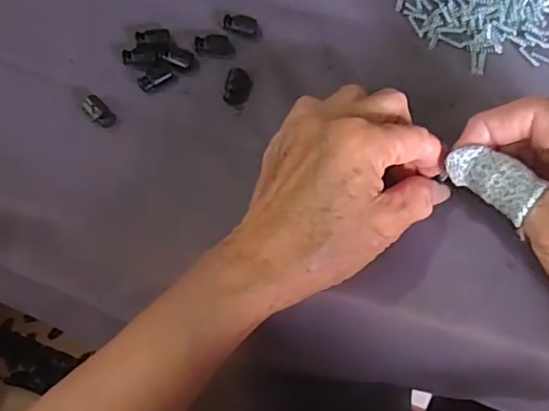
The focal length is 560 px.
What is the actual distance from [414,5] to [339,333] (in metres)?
0.207

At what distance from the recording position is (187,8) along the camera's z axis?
1.132ft

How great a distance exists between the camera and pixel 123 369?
245mm

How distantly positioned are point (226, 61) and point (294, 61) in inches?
1.63

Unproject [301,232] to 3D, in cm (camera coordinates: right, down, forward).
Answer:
(1.2, 1.2, 25.5)

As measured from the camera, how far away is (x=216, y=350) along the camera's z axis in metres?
0.250

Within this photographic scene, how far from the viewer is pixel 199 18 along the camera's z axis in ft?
1.128

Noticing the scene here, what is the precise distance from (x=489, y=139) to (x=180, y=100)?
16.9 cm

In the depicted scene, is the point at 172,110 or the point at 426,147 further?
the point at 172,110

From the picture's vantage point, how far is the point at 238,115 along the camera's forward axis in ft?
1.080

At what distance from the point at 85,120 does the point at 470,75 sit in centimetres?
23.0

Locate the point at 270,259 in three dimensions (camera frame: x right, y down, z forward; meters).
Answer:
(-0.002, 0.024, 0.252)

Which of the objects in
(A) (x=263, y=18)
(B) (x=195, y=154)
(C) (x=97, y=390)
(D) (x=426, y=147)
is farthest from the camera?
(A) (x=263, y=18)

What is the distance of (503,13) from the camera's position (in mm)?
356

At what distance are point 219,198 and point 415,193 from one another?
10.1 centimetres

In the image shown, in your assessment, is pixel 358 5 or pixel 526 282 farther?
pixel 358 5

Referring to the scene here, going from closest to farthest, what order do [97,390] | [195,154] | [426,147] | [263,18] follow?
[97,390] < [426,147] < [195,154] < [263,18]

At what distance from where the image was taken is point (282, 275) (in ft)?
0.826

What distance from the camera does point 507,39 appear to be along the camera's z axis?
35.5 centimetres

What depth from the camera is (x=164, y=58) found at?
333mm

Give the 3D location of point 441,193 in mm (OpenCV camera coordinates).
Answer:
(88, -6, 309)

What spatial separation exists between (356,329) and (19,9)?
11.09 inches

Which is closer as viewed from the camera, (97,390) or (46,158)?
(97,390)
